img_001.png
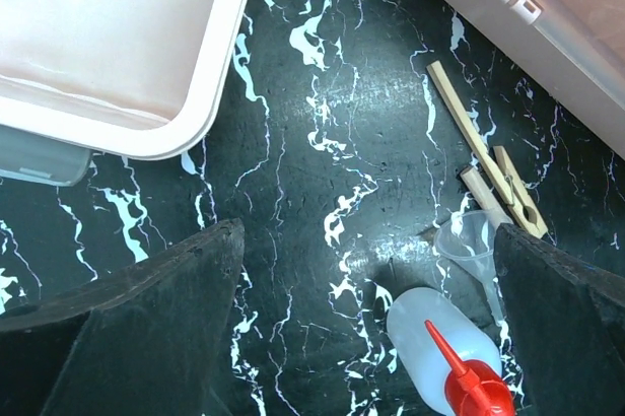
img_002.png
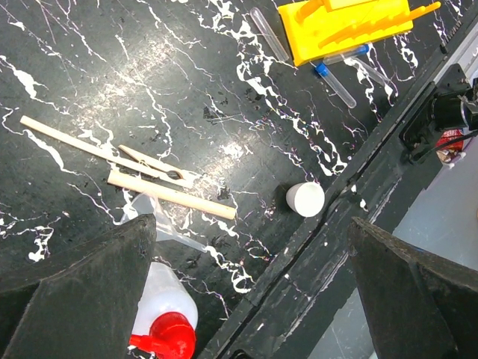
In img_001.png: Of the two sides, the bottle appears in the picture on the right.
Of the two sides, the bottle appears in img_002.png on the left.
